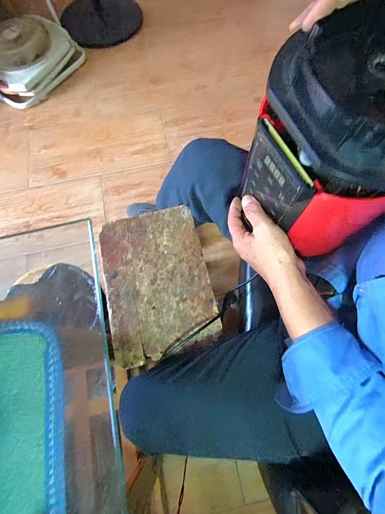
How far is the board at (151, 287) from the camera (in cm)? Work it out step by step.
Edges: (122, 218), (154, 362)
Physical span ≈ 32.6 cm
Apparent span = √((154 − 122)² + (362 − 218)²) = 148 px
Focal length ≈ 260 px
Depth = focal length × physical span / apparent span = 260 × 32.6 / 148 = 57.3 cm
